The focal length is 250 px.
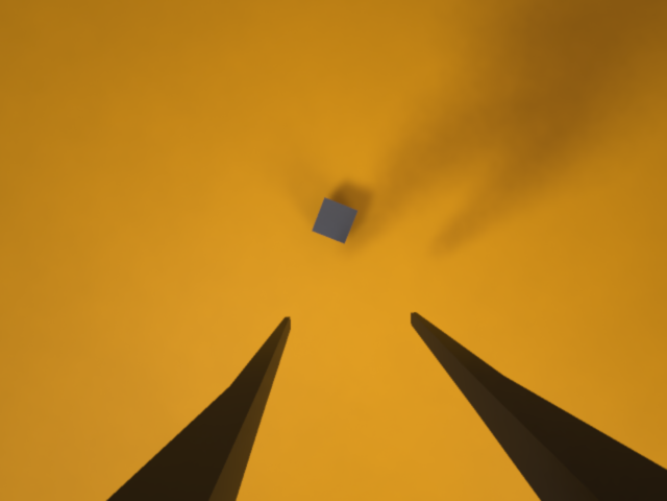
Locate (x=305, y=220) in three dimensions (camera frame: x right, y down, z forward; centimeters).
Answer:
(-1.9, -2.1, 17.0)

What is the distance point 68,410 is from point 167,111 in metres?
0.23

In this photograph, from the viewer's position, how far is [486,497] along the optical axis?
0.623ft

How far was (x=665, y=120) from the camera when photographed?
0.16 meters

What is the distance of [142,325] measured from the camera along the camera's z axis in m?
0.18

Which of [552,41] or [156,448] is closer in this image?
[552,41]

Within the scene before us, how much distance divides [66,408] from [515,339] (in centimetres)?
33.9

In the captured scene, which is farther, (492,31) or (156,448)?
(156,448)

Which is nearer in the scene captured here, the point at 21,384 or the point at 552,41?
the point at 552,41

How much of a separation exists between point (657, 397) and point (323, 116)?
31.1cm

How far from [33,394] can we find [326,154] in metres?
0.28

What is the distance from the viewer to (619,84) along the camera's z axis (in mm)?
158

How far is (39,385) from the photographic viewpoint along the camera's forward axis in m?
0.19

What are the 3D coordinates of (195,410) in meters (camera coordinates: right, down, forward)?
(-0.104, 0.121, 0.186)

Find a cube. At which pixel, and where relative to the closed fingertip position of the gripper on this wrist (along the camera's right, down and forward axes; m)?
[335, 220], offset (-0.008, -0.053, 0.024)

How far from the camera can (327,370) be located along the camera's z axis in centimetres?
18.1

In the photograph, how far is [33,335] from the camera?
0.18m

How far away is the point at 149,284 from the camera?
0.18 meters
